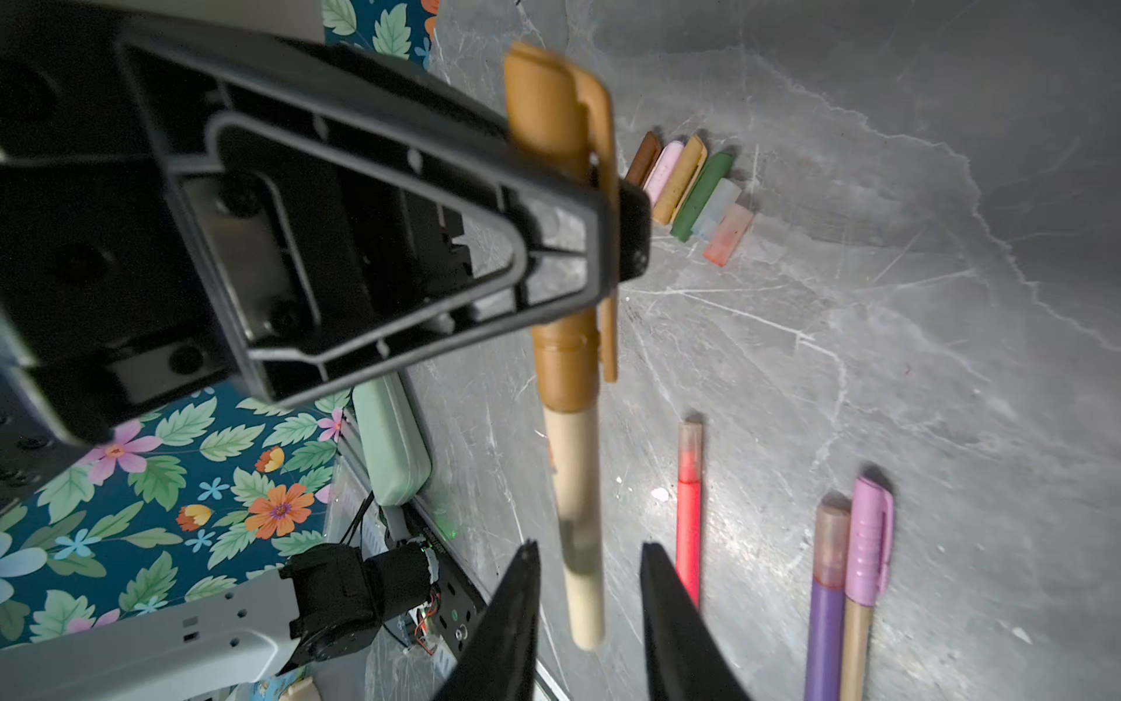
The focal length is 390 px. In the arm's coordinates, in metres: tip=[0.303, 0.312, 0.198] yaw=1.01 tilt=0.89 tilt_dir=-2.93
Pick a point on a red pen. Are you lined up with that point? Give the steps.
Red pen: pixel (690, 434)
Spot straight below the gripper: (786, 458)
Offset right in the picture ≈ -0.054 m
Offset up in the picture ≈ 0.011 m
Picture right, in the arm's axes = (cos(yaw), sin(yaw)) = (cos(1.01), sin(1.01)) = (0.532, 0.847)
Picture up, in the arm's axes = (-sin(yaw), cos(yaw)) = (-0.847, 0.532)
Move = offset right * picture right + offset up * picture up = -0.054 * (0.532, 0.847) + 0.011 * (-0.847, 0.532) = (-0.038, -0.040) m
Goal = tip + move = (0.303, 0.312) + (-0.038, -0.040) = (0.265, 0.272) m
Length of the move = sqrt((-0.038)^2 + (-0.040)^2) = 0.055 m
Lined up (within 0.02 m)? 0.055 >= 0.02, so no
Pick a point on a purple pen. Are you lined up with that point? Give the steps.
Purple pen: pixel (831, 538)
Spot straight below the gripper: (786, 458)
Offset right in the picture ≈ 0.021 m
Offset up in the picture ≈ -0.036 m
Picture right, in the arm's axes = (cos(yaw), sin(yaw)) = (cos(1.01), sin(1.01)) = (0.532, 0.847)
Picture up, in the arm's axes = (-sin(yaw), cos(yaw)) = (-0.847, 0.532)
Move = offset right * picture right + offset up * picture up = 0.021 * (0.532, 0.847) + (-0.036) * (-0.847, 0.532) = (0.042, -0.001) m
Goal = tip + move = (0.303, 0.312) + (0.042, -0.001) = (0.345, 0.311) m
Length of the move = sqrt(0.042^2 + (-0.001)^2) = 0.042 m
Lined up (within 0.02 m)? 0.042 >= 0.02, so no
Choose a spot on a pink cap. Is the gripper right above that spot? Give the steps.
Pink cap: pixel (873, 505)
Spot straight below the gripper: (786, 458)
Offset right in the picture ≈ 0.041 m
Offset up in the picture ≈ -0.017 m
Picture right, in the arm's axes = (cos(yaw), sin(yaw)) = (cos(1.01), sin(1.01)) = (0.532, 0.847)
Picture up, in the arm's axes = (-sin(yaw), cos(yaw)) = (-0.847, 0.532)
Move = offset right * picture right + offset up * picture up = 0.041 * (0.532, 0.847) + (-0.017) * (-0.847, 0.532) = (0.036, 0.026) m
Goal = tip + move = (0.303, 0.312) + (0.036, 0.026) = (0.339, 0.338) m
Length of the move = sqrt(0.036^2 + 0.026^2) = 0.044 m
Lined up (within 0.02 m)? 0.044 >= 0.02, so no
